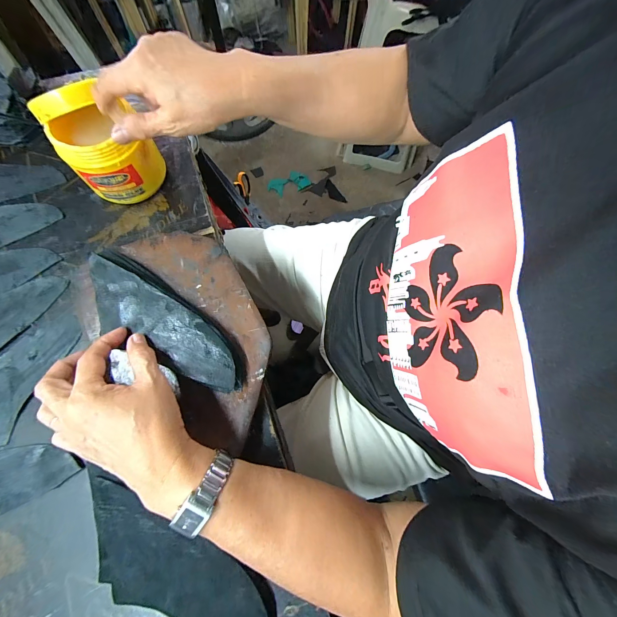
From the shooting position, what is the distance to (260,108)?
0.269m

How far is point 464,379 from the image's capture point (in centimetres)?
18.1

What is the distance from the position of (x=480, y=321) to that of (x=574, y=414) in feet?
0.202

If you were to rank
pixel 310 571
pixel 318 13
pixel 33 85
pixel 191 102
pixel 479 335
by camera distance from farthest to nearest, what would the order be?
pixel 318 13 > pixel 33 85 > pixel 191 102 > pixel 310 571 > pixel 479 335

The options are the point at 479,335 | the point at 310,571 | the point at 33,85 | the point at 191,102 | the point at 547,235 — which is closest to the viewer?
the point at 547,235

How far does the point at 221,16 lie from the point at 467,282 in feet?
5.903

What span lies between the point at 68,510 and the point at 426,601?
1.028ft

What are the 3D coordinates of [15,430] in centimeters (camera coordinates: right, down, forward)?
(-29.2, 12.1, 28.2)

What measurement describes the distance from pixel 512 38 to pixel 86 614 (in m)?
0.529

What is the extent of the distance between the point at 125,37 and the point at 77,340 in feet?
6.120

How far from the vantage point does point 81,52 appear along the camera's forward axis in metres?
1.075

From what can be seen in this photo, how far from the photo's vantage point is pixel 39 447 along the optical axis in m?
0.277

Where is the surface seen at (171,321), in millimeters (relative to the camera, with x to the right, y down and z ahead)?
(-137, 13, 283)

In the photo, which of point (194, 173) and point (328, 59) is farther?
point (194, 173)

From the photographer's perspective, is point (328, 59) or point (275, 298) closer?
point (328, 59)

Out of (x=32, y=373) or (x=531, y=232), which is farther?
(x=32, y=373)

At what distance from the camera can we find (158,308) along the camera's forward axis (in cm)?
28.7

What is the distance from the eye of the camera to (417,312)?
219 mm

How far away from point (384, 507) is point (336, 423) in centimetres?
12.7

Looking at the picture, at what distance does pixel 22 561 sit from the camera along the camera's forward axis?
0.824 feet

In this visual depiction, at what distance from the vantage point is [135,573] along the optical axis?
0.239 metres

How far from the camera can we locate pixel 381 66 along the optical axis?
0.286 m

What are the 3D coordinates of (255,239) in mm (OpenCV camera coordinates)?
(-87, -115, 470)
